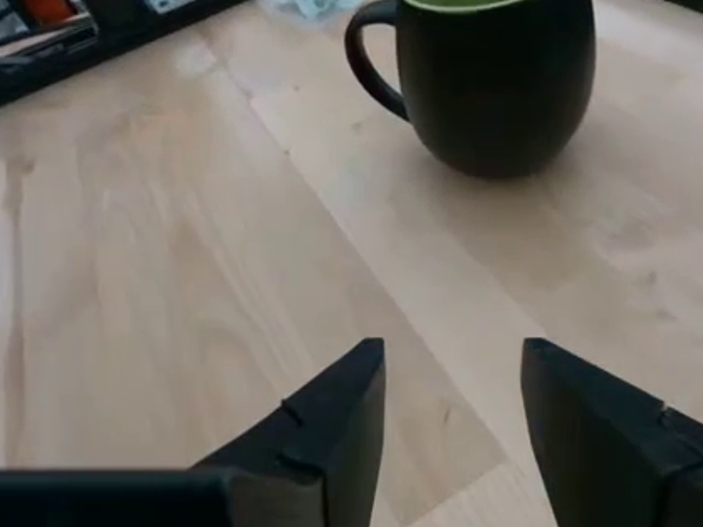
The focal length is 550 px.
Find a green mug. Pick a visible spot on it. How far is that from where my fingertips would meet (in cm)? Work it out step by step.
Where the fingertips would meet: at (450, 358), depth ≈ 10.9 cm
Green mug: at (495, 52), depth ≈ 23.8 cm
Forward = object depth − fingertip depth = 23.8 − 10.9 = 12.9 cm
Right of the fingertips ≈ 3.3 cm
Down from the fingertips ≈ -11.2 cm
Total distance = √(forward² + right² + down²) = √(12.9² + 3.3² + (-11.2)²) = 17.4 cm
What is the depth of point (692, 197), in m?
0.273
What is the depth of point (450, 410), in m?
0.225
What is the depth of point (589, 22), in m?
0.251
